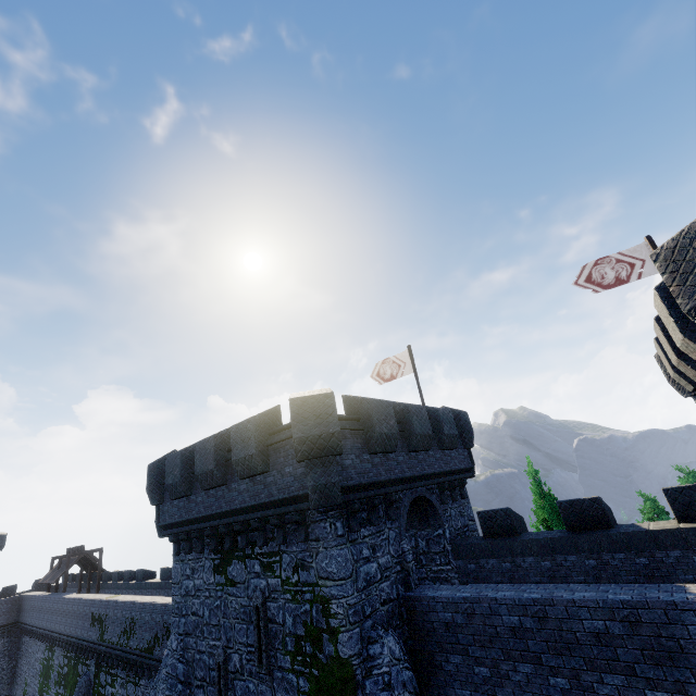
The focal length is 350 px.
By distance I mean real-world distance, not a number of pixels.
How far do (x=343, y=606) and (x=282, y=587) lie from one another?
229 cm

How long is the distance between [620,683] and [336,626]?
6330 millimetres

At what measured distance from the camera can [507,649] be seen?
29.0 feet

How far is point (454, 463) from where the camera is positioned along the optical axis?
624 inches

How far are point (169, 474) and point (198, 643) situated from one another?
6.12 m

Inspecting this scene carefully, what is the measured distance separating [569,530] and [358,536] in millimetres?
7423

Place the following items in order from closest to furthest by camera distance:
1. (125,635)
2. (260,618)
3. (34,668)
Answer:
(260,618) < (125,635) < (34,668)

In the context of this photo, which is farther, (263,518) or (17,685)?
(17,685)

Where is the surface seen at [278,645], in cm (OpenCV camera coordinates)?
(-202, 869, 1017)

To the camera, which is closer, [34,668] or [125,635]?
[125,635]

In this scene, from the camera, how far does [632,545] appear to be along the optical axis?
1035cm

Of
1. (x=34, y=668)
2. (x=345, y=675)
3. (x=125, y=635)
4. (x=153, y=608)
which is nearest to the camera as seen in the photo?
(x=345, y=675)

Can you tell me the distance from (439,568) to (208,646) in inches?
350

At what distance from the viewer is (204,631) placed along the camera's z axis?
12570mm

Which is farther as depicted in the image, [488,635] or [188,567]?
[188,567]

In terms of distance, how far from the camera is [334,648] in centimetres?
895

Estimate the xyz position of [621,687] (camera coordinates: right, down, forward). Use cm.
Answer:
(582, 723, 740)

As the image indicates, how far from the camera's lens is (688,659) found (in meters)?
6.87

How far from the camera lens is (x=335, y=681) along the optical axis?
8.74 metres

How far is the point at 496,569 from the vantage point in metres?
12.6

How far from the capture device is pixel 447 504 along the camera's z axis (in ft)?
49.3

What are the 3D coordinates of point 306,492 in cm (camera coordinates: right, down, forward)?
(-119, 410, 989)

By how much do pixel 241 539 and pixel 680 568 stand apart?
13.1m
